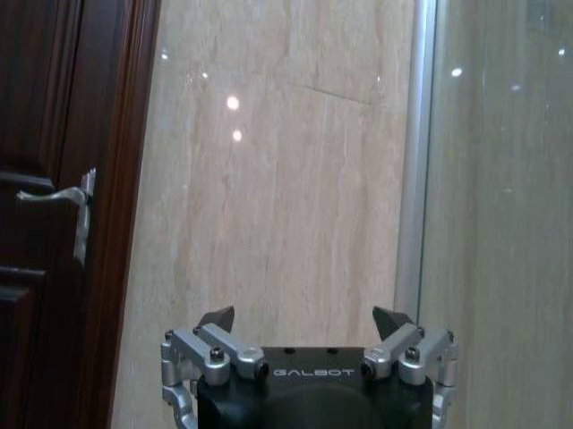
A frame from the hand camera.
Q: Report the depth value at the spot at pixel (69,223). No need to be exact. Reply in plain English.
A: The spot at pixel (69,223) sits about 0.57 meters away.
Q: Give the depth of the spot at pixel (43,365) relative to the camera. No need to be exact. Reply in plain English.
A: Roughly 0.55 meters.
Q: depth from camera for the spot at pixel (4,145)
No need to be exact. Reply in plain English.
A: The camera is 0.56 meters from the spot at pixel (4,145).
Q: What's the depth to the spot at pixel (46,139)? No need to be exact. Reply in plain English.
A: The spot at pixel (46,139) sits about 0.57 meters away.
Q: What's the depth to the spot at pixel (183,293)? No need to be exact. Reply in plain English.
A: Looks like 0.50 meters.
